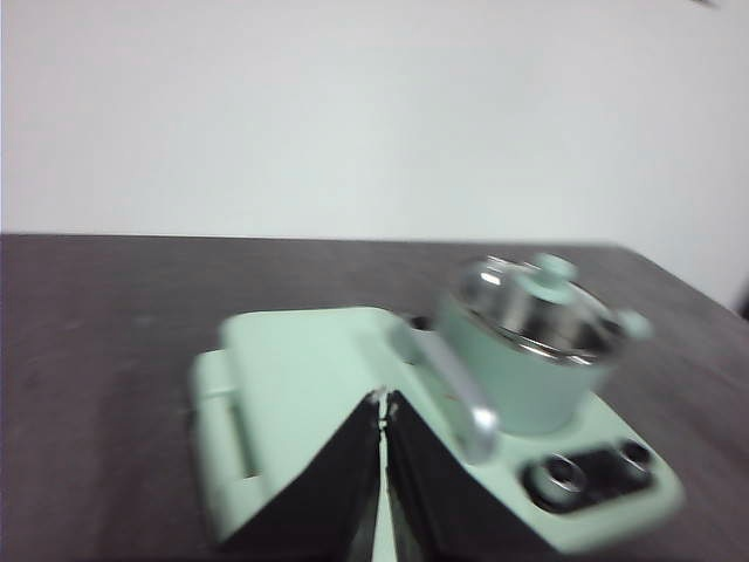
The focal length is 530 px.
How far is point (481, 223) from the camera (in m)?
0.964
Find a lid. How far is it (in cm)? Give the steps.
Position in the image: (531, 305)
Edges: (481, 259), (609, 355)
Size in the image = √((609 − 481)² + (355 − 259)²) = 160 px
True size ≈ 14.5 cm
Depth = focal length × true size ÷ size in the image = 530 × 14.5 ÷ 160 = 48.0 cm
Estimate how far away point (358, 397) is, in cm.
39.9
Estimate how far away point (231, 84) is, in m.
0.665
